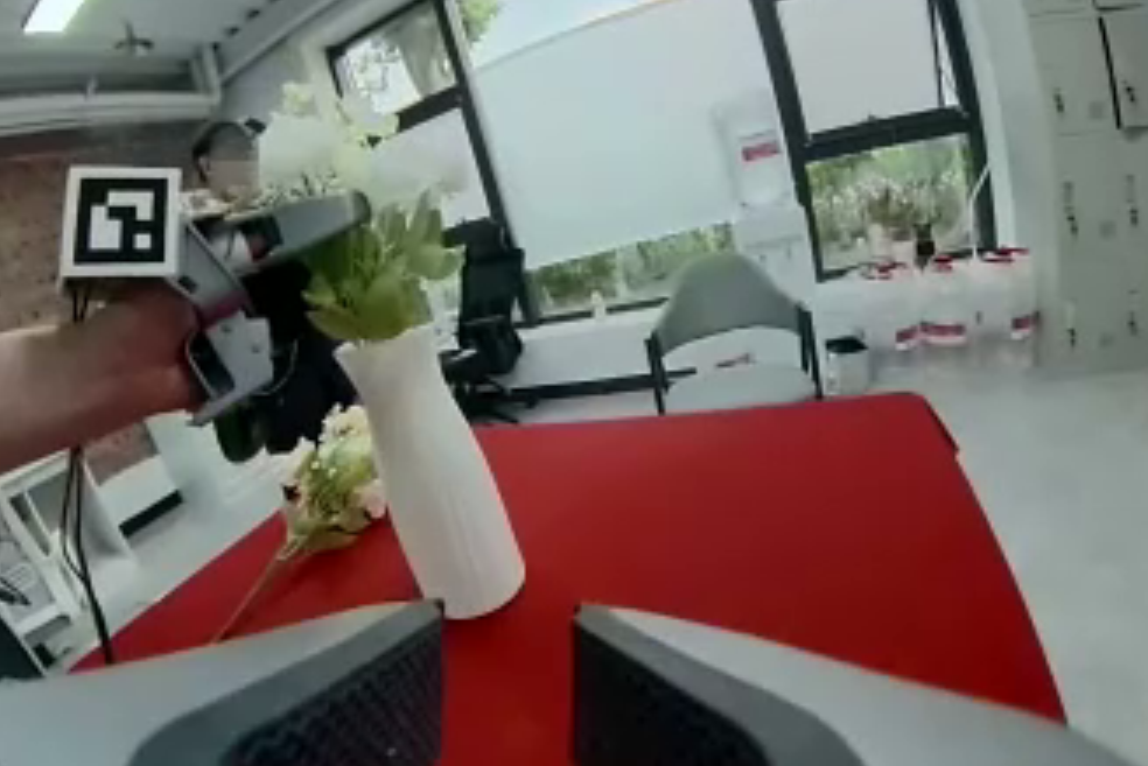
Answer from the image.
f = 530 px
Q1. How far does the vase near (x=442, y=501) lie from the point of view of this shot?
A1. 0.39 m

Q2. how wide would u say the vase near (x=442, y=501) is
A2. 0.08 m

